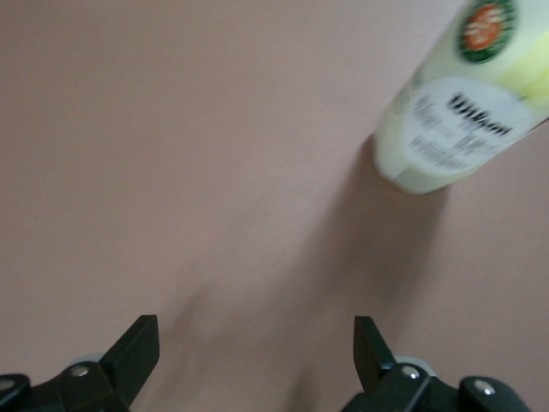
1. Distance of the canister at [455, 94] from the lens?
Approximately 14.9 cm
2. Determine whether pixel [500, 89] or pixel [242, 307] is closer to the camera.
Pixel [500, 89]
3. From this vantage point, how far off is pixel [250, 189]?
Approximately 21.2 cm
4. Say the depth of pixel [316, 295].
Approximately 19.2 cm
5. Pick the nearer of pixel [189, 189] and pixel [92, 33].
Pixel [189, 189]
6. How far back from the lens is pixel [500, 290]?
Approximately 21.4 cm
